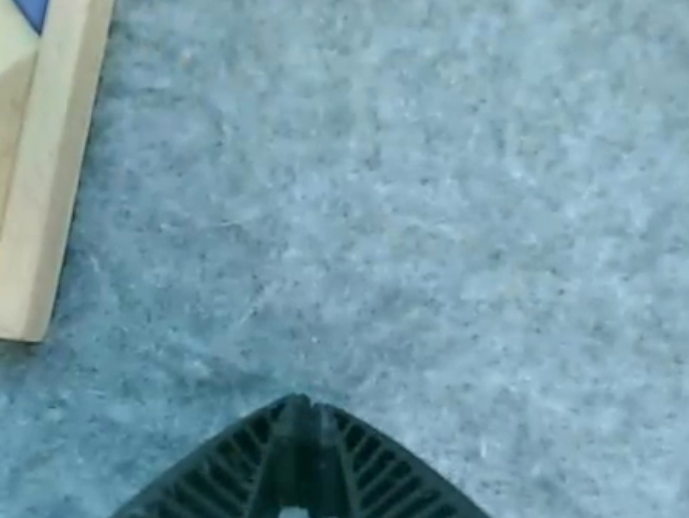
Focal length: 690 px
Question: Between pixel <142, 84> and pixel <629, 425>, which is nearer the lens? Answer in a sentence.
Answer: It's pixel <629, 425>.

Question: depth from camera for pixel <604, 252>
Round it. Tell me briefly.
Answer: Roughly 5 inches from the viewpoint.

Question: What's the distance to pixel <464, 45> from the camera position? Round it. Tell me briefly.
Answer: Looks like 6 inches.

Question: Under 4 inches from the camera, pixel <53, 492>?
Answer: nope

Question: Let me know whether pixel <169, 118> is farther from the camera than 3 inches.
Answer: yep

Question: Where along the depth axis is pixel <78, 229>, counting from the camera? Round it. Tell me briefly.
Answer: Approximately 6 inches.

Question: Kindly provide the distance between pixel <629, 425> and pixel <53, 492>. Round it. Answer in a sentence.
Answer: I get 4 inches.

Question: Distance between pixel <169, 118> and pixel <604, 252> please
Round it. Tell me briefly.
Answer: Close to 4 inches.

